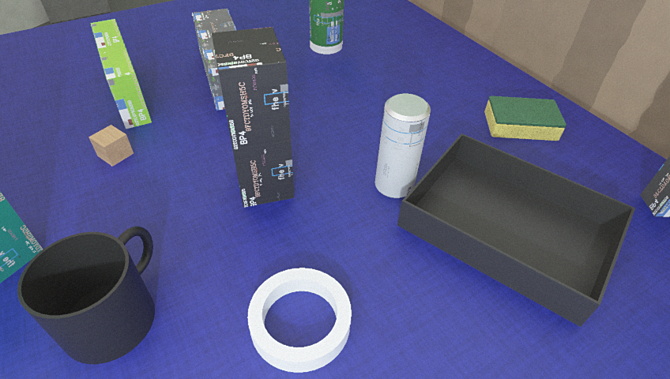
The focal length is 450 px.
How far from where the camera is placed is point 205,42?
72.0 centimetres

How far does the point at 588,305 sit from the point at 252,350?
0.340 metres

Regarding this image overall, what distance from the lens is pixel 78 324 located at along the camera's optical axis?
0.379m

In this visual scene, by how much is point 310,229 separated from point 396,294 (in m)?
0.133

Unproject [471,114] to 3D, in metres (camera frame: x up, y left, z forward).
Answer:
(0.122, -0.223, 0.730)

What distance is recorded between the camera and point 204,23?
0.765m

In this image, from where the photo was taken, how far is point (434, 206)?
1.913 feet

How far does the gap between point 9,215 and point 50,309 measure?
117mm

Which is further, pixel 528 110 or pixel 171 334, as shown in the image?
pixel 528 110

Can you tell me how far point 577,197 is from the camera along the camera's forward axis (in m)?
0.568

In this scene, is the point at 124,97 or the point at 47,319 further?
the point at 124,97

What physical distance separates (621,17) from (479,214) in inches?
17.50

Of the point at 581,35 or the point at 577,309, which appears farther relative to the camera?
the point at 581,35

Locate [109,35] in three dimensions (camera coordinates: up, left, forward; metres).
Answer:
(0.243, 0.355, 0.703)

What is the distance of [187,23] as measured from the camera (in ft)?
3.041

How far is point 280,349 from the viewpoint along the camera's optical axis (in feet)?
1.385

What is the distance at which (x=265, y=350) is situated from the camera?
1.381 ft

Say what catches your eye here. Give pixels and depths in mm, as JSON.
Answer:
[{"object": "block", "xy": [111, 145], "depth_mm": 608}, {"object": "sponge", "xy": [524, 118], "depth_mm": 673}, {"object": "mug", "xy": [83, 283], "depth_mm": 468}]
